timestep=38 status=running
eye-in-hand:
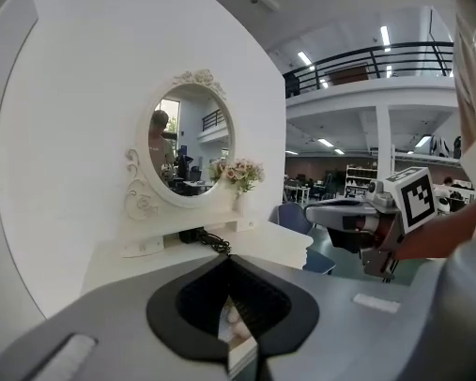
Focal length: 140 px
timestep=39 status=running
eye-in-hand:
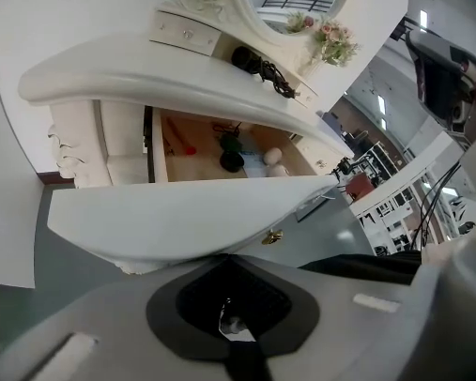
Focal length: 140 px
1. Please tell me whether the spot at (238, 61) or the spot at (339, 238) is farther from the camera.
The spot at (339, 238).
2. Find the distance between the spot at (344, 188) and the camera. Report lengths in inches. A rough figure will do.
117 in.
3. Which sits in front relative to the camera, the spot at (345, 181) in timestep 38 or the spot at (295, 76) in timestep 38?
The spot at (295, 76) in timestep 38.
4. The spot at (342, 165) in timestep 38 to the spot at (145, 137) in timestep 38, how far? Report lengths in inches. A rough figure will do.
288 in.
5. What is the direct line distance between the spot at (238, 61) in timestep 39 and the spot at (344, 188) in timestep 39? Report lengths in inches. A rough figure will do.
143 in.
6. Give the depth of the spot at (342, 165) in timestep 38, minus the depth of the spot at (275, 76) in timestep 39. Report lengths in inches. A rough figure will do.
209 in.
